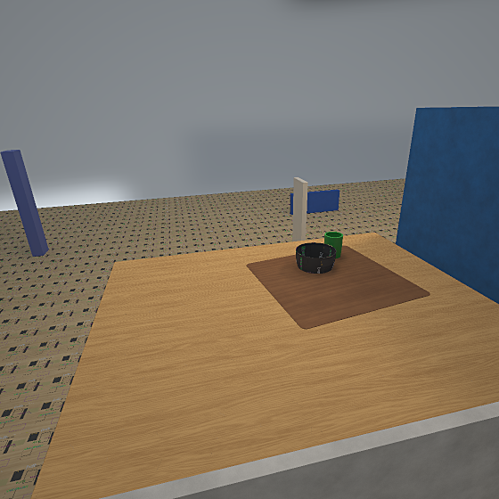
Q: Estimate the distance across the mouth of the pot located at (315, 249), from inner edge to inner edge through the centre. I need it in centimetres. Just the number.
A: 13.5
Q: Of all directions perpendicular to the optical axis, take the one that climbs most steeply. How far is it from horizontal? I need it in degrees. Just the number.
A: 67
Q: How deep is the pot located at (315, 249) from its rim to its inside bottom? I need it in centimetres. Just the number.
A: 5.9
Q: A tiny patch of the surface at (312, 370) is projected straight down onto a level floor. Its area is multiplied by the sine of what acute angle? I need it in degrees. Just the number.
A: 90
